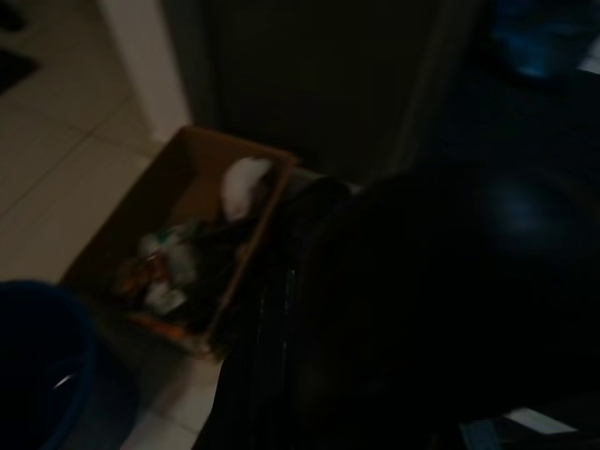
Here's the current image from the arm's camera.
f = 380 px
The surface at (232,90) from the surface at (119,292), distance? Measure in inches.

I'd say 18.9 in.

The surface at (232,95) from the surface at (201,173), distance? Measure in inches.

I'd say 7.5 in.

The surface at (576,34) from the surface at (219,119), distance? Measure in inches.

I'd say 39.6 in.

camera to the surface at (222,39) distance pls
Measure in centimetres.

Roughly 75.1 cm.

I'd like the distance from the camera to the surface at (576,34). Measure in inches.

41.0 in.

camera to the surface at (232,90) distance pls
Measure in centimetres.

Looks like 83.4 cm.

